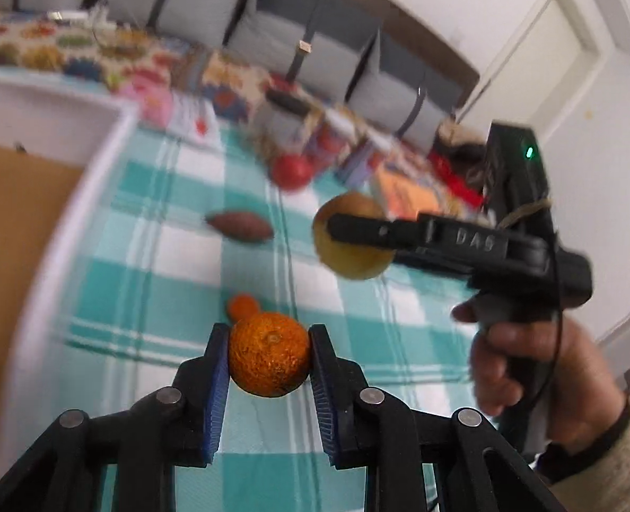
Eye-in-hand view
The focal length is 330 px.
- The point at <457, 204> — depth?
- Estimated at 138.4 cm.
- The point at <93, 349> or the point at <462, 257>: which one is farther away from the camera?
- That would be the point at <93, 349>.
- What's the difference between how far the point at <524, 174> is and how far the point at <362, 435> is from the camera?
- Roughly 10.1 cm farther from the camera.
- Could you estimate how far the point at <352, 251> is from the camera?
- I'd say 21.8 cm.
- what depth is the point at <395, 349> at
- Roughly 44.9 cm.
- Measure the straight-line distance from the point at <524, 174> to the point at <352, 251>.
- Best guess: 12.7 cm.
